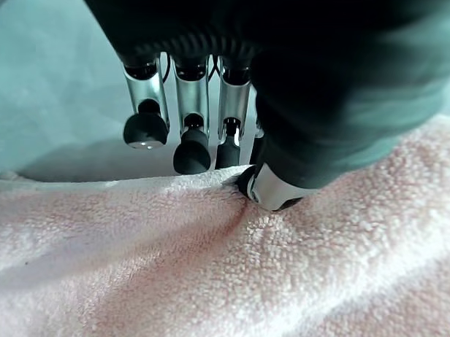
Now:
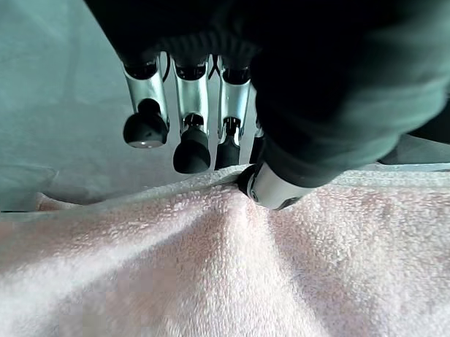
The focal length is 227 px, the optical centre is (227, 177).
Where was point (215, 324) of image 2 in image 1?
out of view
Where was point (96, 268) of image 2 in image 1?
out of view
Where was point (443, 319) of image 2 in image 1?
out of view
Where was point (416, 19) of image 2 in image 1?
on the gripper
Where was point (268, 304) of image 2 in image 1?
out of view
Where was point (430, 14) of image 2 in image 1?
on the gripper
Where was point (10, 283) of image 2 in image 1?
out of view
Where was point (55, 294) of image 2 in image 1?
out of view
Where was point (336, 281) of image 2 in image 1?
out of view
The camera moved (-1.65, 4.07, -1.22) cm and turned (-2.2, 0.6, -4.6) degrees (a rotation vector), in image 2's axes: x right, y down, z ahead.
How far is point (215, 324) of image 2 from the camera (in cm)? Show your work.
Same point in image 1: out of view, so can't triangulate
Estimated depth ≈ 11.6 cm
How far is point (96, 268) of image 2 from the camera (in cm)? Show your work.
Same point in image 1: out of view, so can't triangulate
Estimated depth ≈ 14.4 cm
